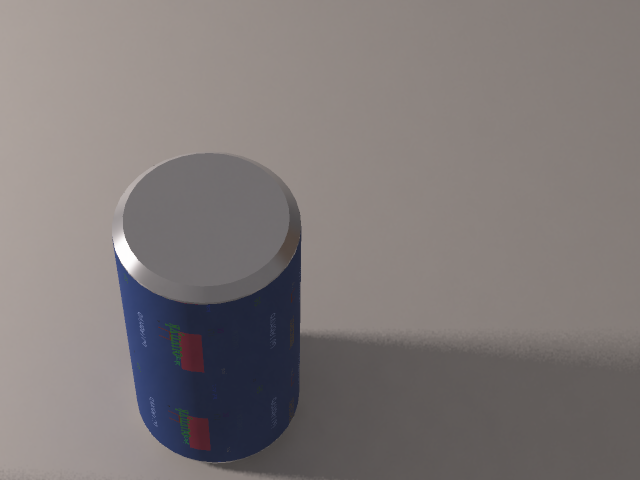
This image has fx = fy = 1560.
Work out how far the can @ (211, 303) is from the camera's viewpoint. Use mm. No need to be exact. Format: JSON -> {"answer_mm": 527}
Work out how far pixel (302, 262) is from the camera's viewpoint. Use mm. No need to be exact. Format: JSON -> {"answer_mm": 682}
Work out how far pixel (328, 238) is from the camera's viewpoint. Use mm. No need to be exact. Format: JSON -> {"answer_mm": 690}
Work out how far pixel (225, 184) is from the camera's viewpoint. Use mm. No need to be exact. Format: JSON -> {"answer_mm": 551}
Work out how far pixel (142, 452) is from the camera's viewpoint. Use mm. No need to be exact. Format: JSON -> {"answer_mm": 625}
